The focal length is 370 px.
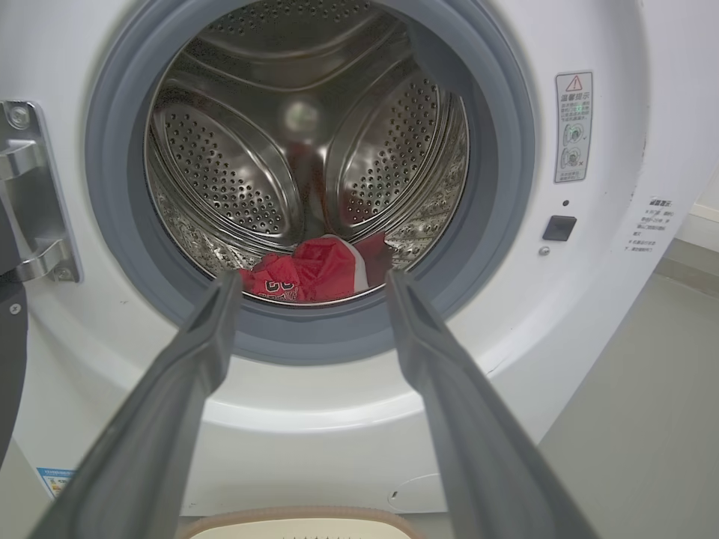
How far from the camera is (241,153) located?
2.034ft

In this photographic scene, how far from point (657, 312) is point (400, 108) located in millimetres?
1020

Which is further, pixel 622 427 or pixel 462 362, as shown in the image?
pixel 622 427

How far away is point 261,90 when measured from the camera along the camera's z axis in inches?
22.20

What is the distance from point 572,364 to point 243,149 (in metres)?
0.56

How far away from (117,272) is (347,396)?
10.24 inches

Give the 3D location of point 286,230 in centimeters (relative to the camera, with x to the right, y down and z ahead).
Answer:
(-14.3, -7.5, 71.3)

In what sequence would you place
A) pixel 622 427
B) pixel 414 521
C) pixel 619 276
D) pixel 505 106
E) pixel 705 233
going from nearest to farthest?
pixel 505 106
pixel 619 276
pixel 414 521
pixel 622 427
pixel 705 233

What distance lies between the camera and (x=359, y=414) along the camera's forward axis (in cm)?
41.1

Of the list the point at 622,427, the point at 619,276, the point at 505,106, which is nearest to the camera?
the point at 505,106

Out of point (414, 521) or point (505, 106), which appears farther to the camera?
point (414, 521)

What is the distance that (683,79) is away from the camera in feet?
0.83

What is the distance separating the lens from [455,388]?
2.78 inches

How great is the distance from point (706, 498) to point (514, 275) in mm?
664

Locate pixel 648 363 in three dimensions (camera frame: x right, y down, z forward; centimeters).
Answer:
(69.0, 22.5, 94.5)

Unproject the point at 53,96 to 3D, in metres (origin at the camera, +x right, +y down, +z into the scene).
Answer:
(-0.201, -0.114, 0.216)

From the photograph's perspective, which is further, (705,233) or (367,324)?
(705,233)

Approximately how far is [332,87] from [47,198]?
456 mm

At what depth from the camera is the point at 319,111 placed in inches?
23.73

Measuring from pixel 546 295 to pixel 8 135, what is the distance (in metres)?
0.45

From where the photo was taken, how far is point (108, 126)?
0.23 m

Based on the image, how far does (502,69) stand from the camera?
25.1 cm

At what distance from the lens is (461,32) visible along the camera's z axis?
9.15 inches
